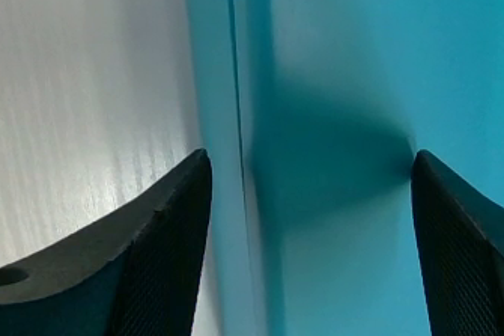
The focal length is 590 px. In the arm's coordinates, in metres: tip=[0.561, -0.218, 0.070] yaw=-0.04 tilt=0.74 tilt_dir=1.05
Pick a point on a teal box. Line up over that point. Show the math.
Teal box: pixel (372, 27)
Going straight down, the gripper lands at: (308, 164)
Offset right in the image: about 0.010 m
Offset up in the image: about 0.036 m
Image right, in the arm's axes = (cos(yaw), sin(yaw)) = (cos(-0.04), sin(-0.04)) = (0.999, -0.040)
Image up, in the arm's axes = (-sin(yaw), cos(yaw)) = (0.040, 0.999)
Move = offset right * image right + offset up * image up = 0.010 * (0.999, -0.040) + 0.036 * (0.040, 0.999) = (0.011, 0.036) m
Goal = tip + move = (0.561, -0.218) + (0.011, 0.036) = (0.572, -0.182) m
Distance to move = sqrt(0.011^2 + 0.036^2) = 0.038 m
Lined up before the move (within 0.02 m)? 0.038 >= 0.02, so no
